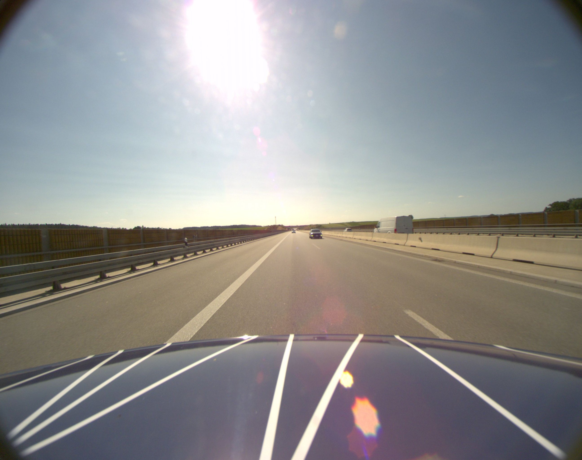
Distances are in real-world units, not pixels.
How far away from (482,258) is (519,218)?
19.2 meters

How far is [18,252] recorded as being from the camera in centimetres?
573

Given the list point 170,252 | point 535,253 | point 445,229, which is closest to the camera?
point 535,253

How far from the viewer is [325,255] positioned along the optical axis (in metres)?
12.5

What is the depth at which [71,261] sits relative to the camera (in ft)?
23.2

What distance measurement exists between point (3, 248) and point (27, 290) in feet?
6.19

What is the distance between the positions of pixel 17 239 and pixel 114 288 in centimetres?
272

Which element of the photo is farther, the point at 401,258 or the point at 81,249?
the point at 401,258

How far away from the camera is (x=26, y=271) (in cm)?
499

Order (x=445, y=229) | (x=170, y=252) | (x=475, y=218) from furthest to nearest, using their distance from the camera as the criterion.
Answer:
1. (x=445, y=229)
2. (x=475, y=218)
3. (x=170, y=252)

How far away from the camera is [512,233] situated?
63.7 ft

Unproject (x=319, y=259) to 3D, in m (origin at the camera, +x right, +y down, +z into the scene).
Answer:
(1.46, 1.44, 10.79)

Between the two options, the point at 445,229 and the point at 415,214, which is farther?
the point at 445,229

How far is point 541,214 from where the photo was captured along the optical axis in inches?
720

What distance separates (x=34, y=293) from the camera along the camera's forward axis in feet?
19.0

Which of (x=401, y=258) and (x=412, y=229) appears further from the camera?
(x=412, y=229)

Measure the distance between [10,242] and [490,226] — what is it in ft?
114

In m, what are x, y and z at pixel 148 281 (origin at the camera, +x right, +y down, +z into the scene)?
(-5.02, 1.73, 7.14)

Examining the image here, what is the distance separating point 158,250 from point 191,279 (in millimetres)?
4008

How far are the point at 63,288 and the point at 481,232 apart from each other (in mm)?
32525

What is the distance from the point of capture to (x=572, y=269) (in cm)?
544

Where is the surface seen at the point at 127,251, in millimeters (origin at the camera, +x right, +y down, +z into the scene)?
(-7619, 871, 9442)

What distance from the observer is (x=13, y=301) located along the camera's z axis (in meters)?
5.21
